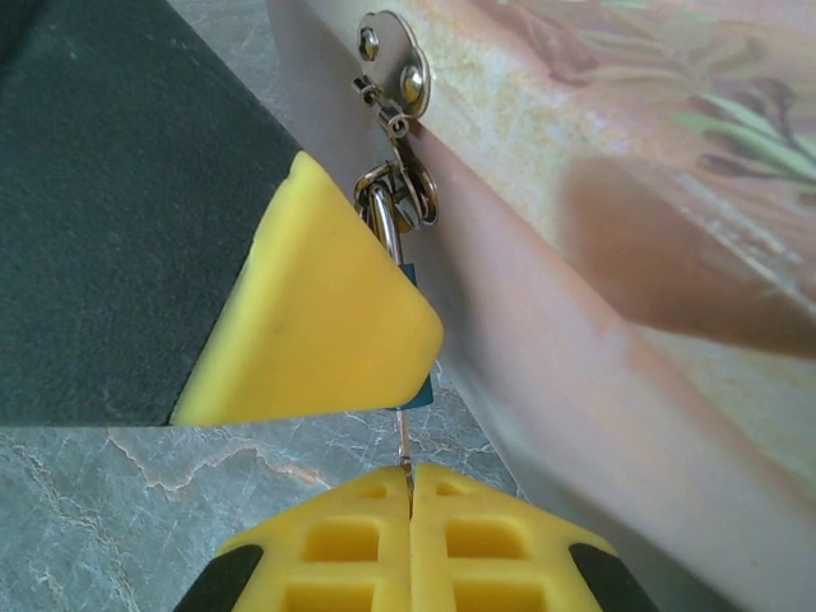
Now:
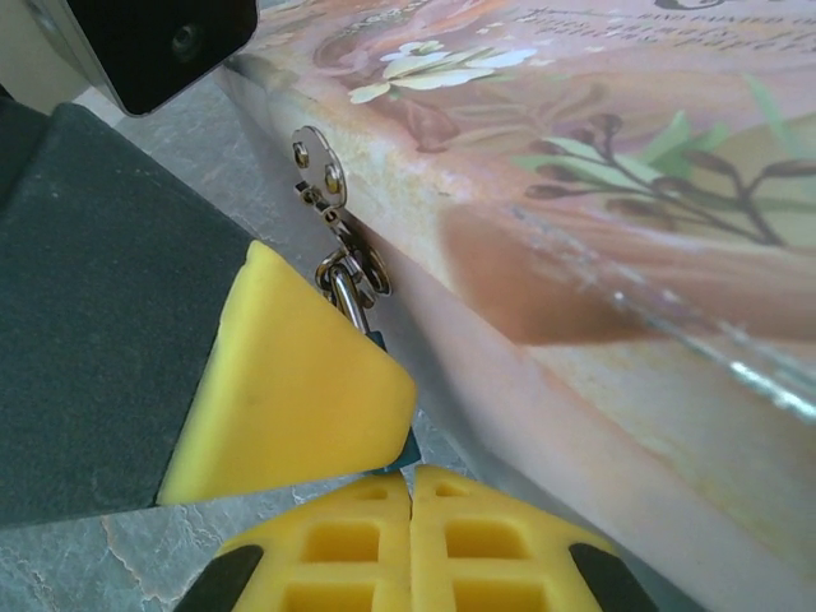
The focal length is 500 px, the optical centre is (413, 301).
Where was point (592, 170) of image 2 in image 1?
moved
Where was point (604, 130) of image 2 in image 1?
moved
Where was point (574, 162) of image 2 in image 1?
moved
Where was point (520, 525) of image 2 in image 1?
on the gripper
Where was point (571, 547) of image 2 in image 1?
on the gripper
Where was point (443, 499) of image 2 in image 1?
on the gripper
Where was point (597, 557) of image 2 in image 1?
on the gripper
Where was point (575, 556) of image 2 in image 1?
on the gripper
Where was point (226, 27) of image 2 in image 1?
out of view
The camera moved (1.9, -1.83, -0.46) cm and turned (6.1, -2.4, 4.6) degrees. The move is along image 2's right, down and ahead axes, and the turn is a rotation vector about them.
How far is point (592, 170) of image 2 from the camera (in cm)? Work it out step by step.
Same point in image 1: it moved, so can't triangulate
Estimated depth ~ 5.8 cm
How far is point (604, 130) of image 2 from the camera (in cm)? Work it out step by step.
Same point in image 1: it moved, so can't triangulate
Estimated depth ~ 6.4 cm
